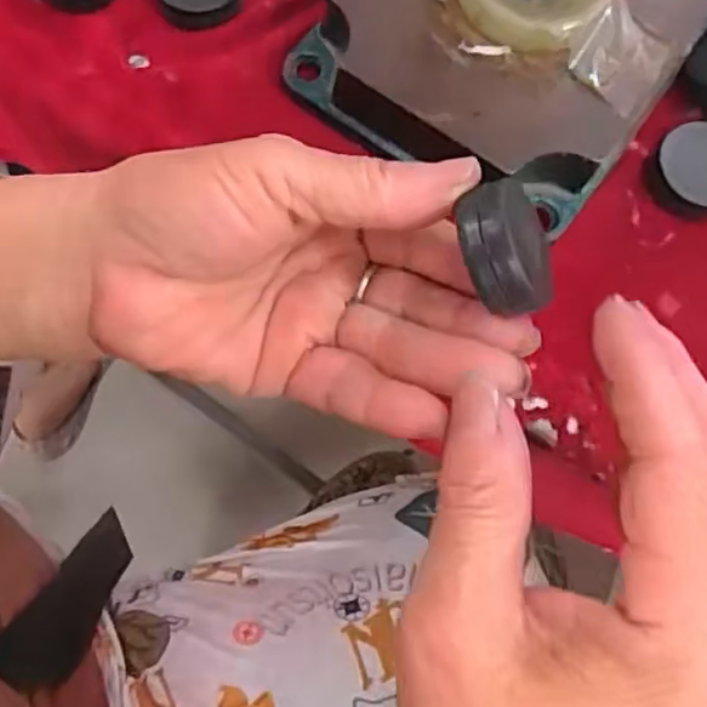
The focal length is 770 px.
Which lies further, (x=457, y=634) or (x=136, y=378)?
(x=136, y=378)

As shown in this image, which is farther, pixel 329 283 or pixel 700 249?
pixel 700 249

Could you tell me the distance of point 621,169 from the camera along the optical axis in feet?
0.94

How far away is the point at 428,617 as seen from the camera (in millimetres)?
173

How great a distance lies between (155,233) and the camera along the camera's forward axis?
195 mm

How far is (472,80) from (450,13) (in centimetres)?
2.8

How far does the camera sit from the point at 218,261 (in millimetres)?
200

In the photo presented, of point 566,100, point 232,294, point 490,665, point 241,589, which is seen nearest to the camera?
point 490,665

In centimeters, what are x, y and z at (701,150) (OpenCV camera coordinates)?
(11.9, -7.2, 28.2)

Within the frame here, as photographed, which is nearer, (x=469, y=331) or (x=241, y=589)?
(x=469, y=331)

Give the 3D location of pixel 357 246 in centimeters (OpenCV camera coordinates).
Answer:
(0.0, -3.3, 23.1)

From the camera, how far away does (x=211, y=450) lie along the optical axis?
98.5 centimetres

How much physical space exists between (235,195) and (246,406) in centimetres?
70.3

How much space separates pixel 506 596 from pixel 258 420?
727 mm

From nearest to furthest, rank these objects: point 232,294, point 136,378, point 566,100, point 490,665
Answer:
point 490,665 < point 232,294 < point 566,100 < point 136,378

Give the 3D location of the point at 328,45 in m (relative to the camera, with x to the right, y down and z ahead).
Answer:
(-0.010, -0.118, 0.283)

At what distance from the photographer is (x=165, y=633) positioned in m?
0.38

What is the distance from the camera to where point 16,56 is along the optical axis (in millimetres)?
265

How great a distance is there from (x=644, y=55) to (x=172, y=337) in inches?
7.40

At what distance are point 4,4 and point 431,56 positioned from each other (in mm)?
165

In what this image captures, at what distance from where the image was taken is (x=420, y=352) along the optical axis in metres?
0.21

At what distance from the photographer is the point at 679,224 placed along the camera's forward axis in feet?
0.95

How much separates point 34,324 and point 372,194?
0.10m
